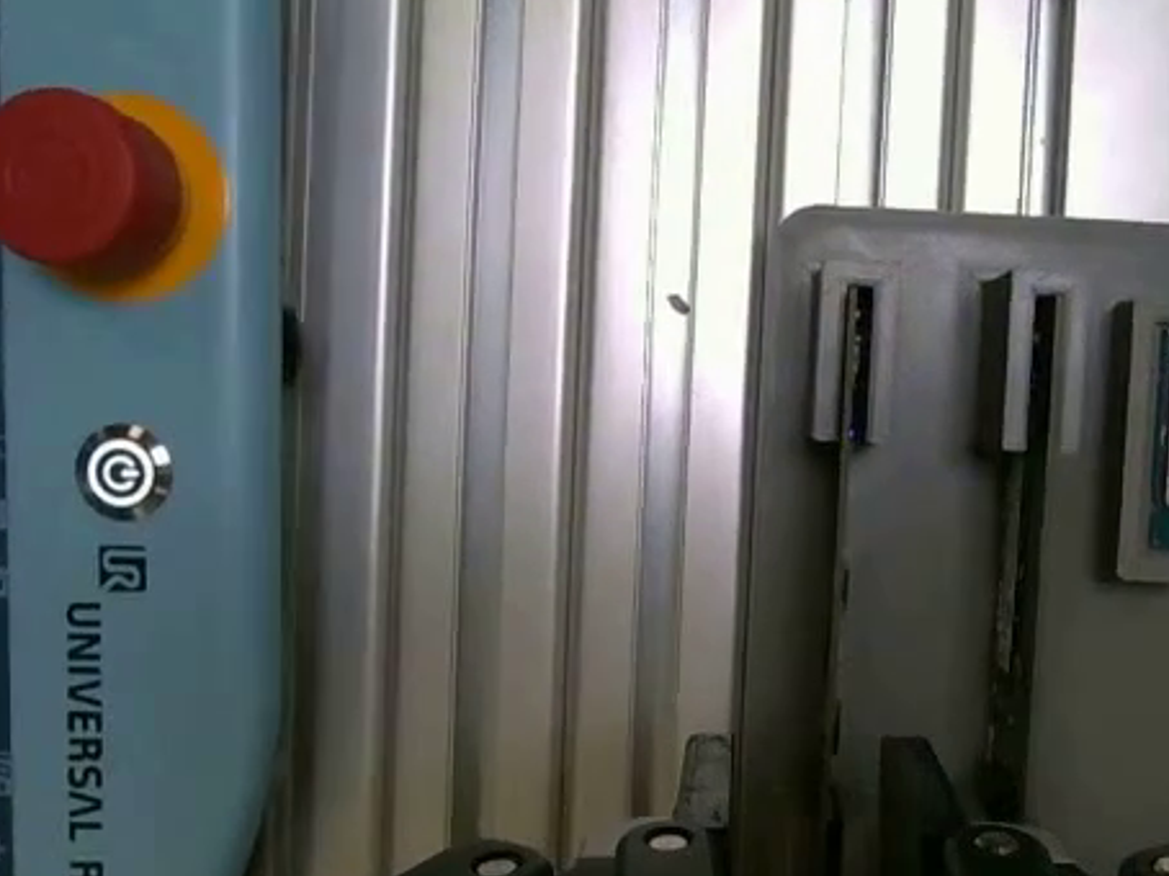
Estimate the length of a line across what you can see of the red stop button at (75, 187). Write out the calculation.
Actual span ~ 2.7 cm
Edges: (56, 265), (98, 98)
Span in the image = sqrt((98 - 56)**2 + (265 - 98)**2) = 172 px
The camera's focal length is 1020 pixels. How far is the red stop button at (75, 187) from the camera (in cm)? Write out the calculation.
Depth = focal length * actual span / span in the image = 1020 * 2.7 / 172 = 16.0 cm
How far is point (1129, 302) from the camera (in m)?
0.207
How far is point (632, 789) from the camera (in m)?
0.223
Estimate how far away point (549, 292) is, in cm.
22.0
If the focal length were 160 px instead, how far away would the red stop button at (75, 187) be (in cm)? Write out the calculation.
Depth = focal length * actual span / span in the image = 160 * 2.7 / 172 = 2.5 cm
